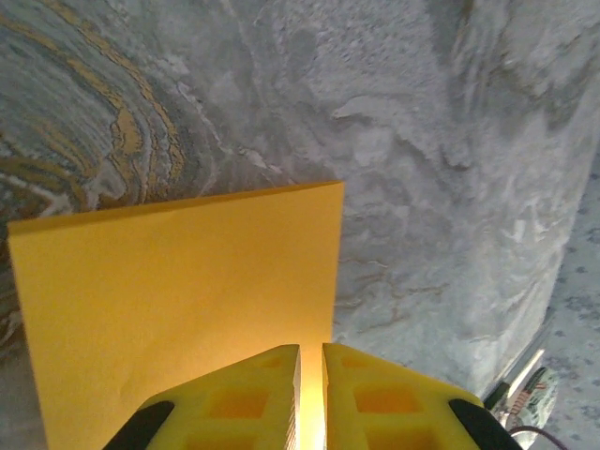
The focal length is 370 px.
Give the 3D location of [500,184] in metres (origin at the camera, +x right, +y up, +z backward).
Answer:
(0.136, 0.029, -0.254)

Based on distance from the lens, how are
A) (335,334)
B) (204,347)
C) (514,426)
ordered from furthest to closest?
(514,426) > (335,334) > (204,347)

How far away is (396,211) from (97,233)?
0.128 meters

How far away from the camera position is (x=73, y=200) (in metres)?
0.079

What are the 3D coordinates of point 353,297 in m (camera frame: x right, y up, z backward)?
(0.022, -0.033, -0.167)

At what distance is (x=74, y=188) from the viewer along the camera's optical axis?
0.259 feet

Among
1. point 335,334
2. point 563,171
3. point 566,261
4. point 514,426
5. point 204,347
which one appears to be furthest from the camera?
point 566,261

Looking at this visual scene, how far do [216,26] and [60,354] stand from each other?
0.083 metres

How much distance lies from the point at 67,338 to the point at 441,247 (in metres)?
0.191

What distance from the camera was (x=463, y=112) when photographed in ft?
0.618

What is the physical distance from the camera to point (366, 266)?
0.166 m

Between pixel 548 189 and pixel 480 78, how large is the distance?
0.703 feet

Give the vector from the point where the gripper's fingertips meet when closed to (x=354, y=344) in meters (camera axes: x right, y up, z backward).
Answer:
(0.023, -0.023, -0.086)

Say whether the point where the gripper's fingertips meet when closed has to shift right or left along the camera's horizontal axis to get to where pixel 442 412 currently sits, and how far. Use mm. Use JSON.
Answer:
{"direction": "right", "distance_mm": 21}

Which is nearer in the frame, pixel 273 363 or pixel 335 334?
pixel 273 363

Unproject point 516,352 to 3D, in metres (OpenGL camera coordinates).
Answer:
(0.269, -0.162, -0.462)

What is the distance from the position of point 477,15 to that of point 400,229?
0.107 metres

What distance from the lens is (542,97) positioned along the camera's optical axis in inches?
10.33

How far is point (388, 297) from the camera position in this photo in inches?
7.45

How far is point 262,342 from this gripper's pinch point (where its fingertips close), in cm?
3.8

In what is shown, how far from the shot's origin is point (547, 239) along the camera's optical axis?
402mm

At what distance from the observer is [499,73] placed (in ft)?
0.668

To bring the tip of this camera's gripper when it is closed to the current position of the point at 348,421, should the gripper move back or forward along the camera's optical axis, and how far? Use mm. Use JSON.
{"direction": "back", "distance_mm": 35}

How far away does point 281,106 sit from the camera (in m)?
0.110

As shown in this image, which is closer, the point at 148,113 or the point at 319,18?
the point at 148,113

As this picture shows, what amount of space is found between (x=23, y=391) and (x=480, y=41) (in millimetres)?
220

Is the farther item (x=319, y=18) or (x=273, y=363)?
(x=319, y=18)
